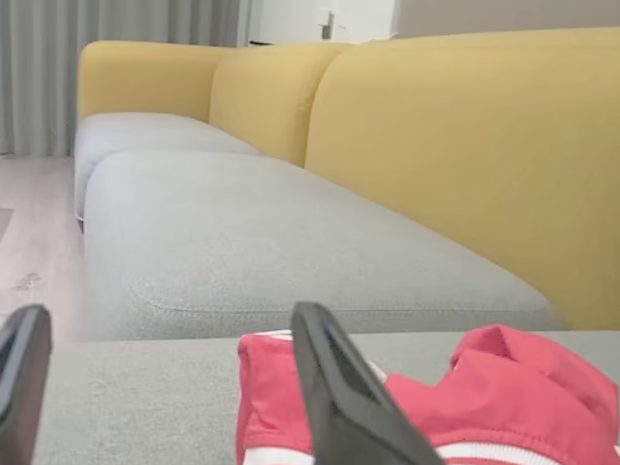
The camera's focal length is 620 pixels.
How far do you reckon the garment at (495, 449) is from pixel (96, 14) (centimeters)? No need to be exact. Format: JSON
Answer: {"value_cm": 364}
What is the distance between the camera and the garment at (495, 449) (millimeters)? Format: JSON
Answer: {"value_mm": 229}
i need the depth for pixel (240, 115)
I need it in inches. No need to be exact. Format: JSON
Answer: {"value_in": 92}
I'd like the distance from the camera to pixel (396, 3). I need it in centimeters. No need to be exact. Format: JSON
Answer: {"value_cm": 202}
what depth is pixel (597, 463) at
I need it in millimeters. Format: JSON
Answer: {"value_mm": 229}
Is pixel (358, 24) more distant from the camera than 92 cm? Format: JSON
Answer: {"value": true}
